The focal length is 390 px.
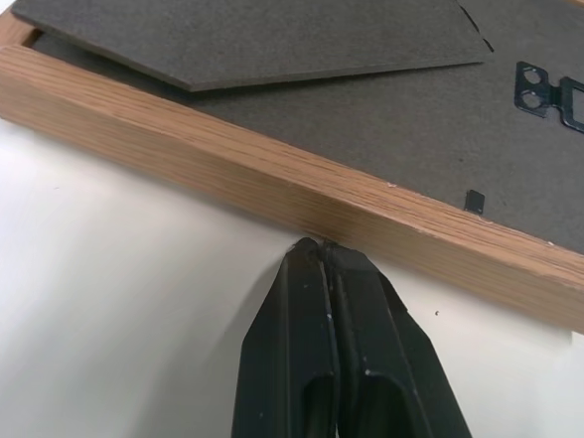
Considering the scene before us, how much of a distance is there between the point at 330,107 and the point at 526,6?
100 mm

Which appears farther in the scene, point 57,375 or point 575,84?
point 575,84

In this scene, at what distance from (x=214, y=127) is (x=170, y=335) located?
50 mm

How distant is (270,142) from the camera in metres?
0.09

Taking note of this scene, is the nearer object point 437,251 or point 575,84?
point 437,251

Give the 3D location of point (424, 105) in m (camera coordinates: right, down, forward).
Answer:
(0.036, -0.031, 0.106)

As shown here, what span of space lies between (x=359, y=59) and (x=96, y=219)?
8.1 cm

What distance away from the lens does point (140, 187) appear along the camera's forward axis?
108 mm

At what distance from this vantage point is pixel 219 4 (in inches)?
3.90

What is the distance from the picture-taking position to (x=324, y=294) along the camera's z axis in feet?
0.23

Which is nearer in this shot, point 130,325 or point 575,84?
point 130,325

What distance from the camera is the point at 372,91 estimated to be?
0.340 ft

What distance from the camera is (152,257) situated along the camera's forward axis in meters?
0.10

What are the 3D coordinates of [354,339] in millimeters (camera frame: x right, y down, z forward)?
(10, 19, 61)

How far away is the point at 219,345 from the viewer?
0.09 meters

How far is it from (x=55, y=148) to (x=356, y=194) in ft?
0.28

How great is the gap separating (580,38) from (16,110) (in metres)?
0.18

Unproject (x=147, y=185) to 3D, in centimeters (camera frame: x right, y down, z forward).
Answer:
(-4.0, -0.9, 10.8)

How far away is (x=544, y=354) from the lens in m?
0.11

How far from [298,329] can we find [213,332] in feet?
0.13

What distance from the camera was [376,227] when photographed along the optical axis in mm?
89
